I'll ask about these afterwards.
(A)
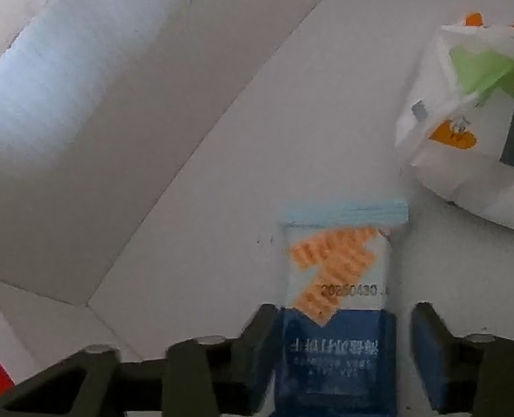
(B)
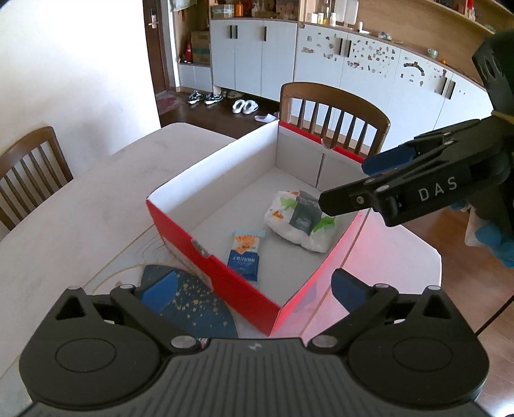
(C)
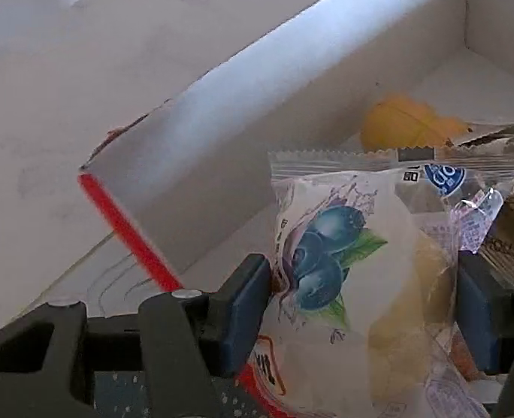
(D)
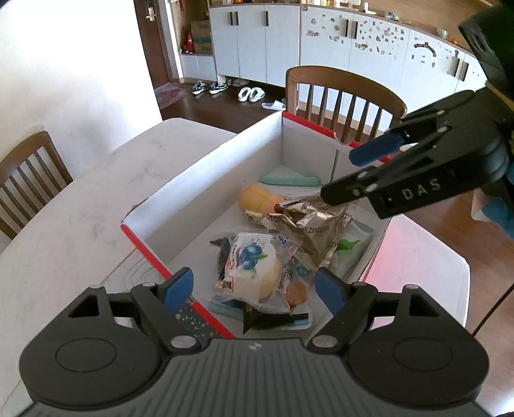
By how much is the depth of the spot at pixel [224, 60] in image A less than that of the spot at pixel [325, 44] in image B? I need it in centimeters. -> 125.8 cm
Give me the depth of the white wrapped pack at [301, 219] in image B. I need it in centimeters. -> approx. 36.8 cm
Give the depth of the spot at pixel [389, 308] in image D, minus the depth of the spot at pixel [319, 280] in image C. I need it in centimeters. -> -5.3 cm
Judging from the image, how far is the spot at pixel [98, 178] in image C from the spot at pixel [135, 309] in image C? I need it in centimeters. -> approx. 10.8 cm
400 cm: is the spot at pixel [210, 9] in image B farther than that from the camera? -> no
